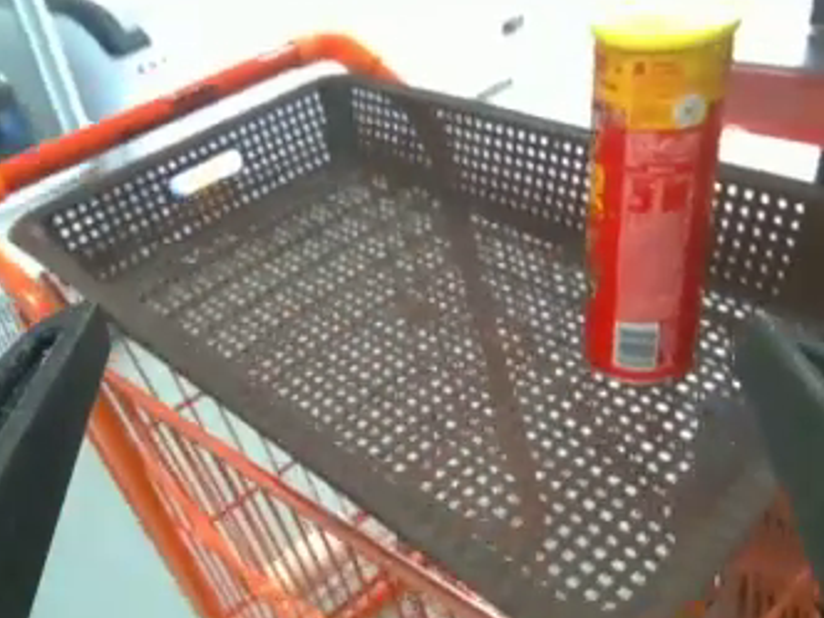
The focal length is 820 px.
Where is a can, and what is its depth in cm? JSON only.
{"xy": [663, 53], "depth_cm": 36.5}
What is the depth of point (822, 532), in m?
0.102
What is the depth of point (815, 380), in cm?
10.7
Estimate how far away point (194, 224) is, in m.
0.699
